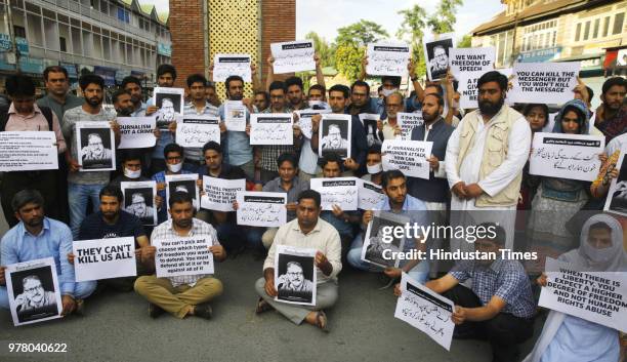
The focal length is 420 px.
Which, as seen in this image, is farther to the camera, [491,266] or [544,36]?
[544,36]

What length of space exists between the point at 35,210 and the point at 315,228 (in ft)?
8.54

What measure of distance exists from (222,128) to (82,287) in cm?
253

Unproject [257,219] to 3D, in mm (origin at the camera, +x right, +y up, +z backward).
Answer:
(-665, -464, -4965)

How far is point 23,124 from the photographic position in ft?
14.8

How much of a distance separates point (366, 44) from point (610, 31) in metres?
26.3

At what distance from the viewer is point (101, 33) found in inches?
1715

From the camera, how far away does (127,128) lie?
5148 mm

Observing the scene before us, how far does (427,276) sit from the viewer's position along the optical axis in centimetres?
450

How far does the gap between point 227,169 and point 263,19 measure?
24.0 ft

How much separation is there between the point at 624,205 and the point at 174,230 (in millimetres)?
4167

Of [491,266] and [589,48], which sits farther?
[589,48]

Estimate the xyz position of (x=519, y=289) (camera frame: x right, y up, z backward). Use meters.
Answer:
(1.57, -0.83, -3.17)

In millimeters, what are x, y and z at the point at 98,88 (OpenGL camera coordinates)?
(-2524, 1084, -4902)

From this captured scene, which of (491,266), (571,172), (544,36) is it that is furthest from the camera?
(544,36)

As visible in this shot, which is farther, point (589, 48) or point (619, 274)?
point (589, 48)

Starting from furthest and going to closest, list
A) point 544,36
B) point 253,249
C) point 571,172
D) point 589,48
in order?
1. point 544,36
2. point 589,48
3. point 253,249
4. point 571,172

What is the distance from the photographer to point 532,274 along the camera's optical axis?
13.8 feet

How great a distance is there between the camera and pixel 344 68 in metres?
35.2

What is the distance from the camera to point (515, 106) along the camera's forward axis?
5.31 meters

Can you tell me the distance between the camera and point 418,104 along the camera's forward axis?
230 inches

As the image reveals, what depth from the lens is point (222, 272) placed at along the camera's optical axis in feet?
16.9

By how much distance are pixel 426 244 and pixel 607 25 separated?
2843 centimetres
